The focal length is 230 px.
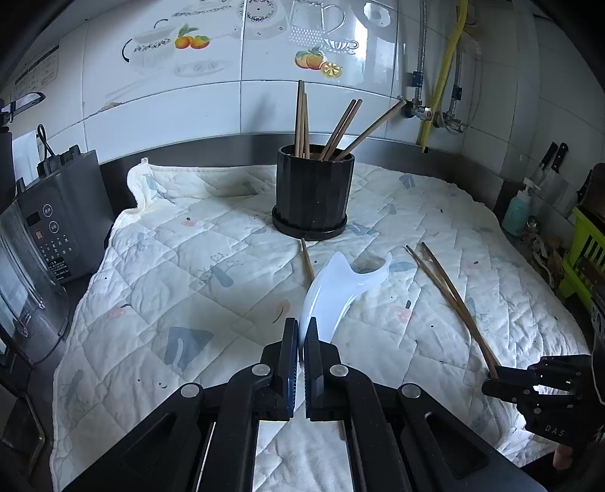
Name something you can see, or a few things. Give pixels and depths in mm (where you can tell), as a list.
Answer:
- black ribbed holder (313, 189): 270 mm
- soap bottle (517, 211)
- green rack (582, 260)
- white plastic spoon (335, 287): 168 mm
- white quilted cloth (188, 273): 241 mm
- grey appliance (56, 226)

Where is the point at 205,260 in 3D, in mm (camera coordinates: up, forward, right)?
(2, 260, -116)

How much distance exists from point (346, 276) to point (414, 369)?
0.337 ft

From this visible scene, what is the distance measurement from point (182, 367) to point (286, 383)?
0.426 ft

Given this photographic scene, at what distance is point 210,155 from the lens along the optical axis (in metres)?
0.361

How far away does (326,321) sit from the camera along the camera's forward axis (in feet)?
0.505

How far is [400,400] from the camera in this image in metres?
0.061

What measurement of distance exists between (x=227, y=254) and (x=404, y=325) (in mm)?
214

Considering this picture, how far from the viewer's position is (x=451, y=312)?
219 mm

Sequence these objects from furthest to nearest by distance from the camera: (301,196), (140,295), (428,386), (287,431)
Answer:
(301,196) → (140,295) → (428,386) → (287,431)

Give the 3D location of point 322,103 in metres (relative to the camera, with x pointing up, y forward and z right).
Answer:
(0.315, 0.381, 0.039)

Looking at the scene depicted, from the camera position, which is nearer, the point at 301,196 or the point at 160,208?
the point at 301,196

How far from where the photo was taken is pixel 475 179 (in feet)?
1.688

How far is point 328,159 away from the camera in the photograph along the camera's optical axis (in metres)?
0.313

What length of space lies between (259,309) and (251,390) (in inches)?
5.78

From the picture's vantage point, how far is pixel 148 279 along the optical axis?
0.743ft

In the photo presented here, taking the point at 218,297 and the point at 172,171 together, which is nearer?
the point at 218,297

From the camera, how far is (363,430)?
5.0 cm
